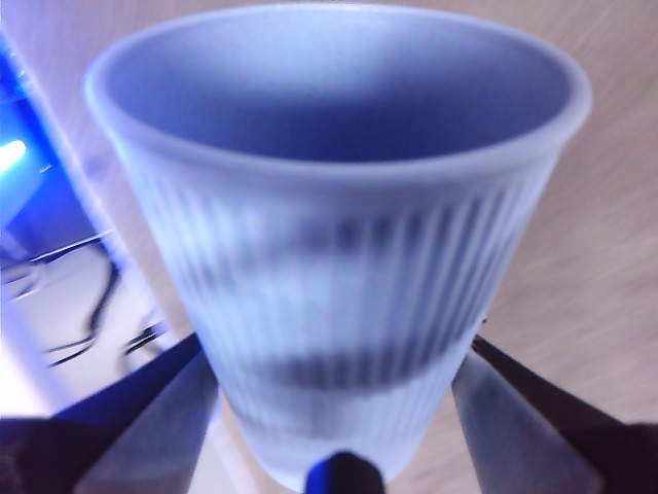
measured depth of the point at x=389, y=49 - 10.7 centimeters.
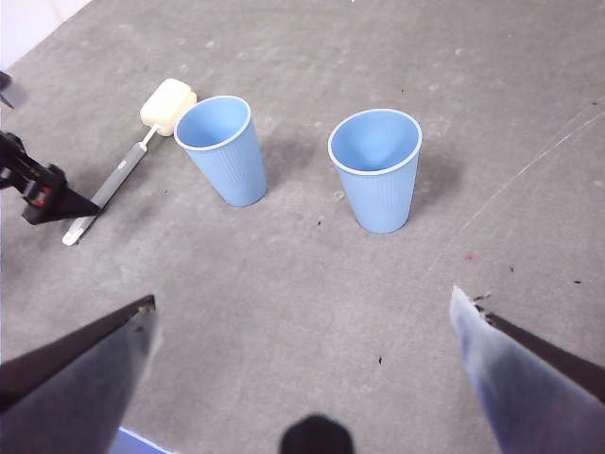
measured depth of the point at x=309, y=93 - 60.1 centimeters.
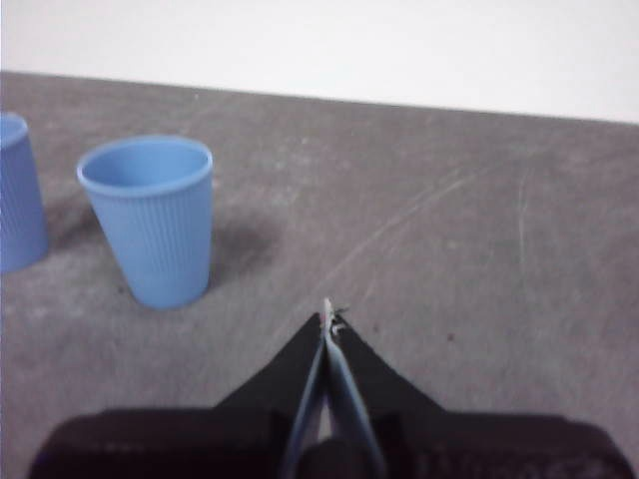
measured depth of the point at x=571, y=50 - 64.7 centimeters.
